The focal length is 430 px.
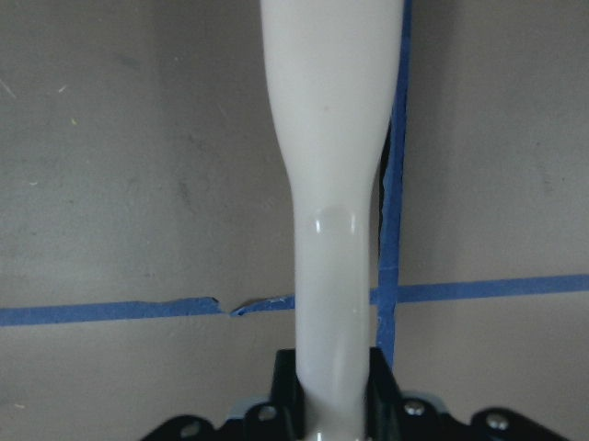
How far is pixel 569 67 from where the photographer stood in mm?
176

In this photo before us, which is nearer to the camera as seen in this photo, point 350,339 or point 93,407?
point 350,339

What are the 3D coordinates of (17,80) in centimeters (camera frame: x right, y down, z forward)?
(-11.0, -5.6, 16.8)

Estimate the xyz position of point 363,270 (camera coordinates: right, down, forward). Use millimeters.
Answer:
(21, 15, 135)

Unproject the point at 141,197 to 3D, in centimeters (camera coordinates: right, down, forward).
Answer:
(-6.8, -1.1, 18.9)

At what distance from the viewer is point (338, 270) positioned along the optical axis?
13.1 cm

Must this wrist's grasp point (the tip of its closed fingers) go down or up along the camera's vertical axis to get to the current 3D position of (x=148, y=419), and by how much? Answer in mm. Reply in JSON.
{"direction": "down", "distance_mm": 52}

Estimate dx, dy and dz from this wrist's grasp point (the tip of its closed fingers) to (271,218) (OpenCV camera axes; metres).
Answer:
(-0.023, -0.059, 0.035)

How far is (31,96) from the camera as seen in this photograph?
0.561 ft

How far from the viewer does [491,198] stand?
19.6 centimetres

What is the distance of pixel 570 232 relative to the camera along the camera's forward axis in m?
0.20

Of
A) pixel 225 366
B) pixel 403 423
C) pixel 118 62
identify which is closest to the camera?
pixel 403 423

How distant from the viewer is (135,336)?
0.22m

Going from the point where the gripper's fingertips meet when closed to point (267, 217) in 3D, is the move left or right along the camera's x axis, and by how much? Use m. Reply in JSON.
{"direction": "left", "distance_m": 0.025}

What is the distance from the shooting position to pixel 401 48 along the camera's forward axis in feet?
0.56

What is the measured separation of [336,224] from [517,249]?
0.403 feet

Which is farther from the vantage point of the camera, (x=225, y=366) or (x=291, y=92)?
(x=225, y=366)

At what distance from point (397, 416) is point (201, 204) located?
4.70 inches

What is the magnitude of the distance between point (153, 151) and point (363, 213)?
0.323 ft

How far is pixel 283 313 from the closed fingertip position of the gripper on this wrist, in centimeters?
5.8

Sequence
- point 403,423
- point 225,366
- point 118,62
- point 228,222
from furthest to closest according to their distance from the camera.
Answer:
point 225,366 → point 228,222 → point 118,62 → point 403,423

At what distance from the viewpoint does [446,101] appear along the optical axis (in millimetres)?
179

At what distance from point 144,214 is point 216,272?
42mm

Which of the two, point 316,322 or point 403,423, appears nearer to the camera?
point 403,423

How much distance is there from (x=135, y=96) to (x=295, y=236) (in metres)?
0.09

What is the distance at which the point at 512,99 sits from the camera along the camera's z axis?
180 mm

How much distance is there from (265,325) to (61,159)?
121mm
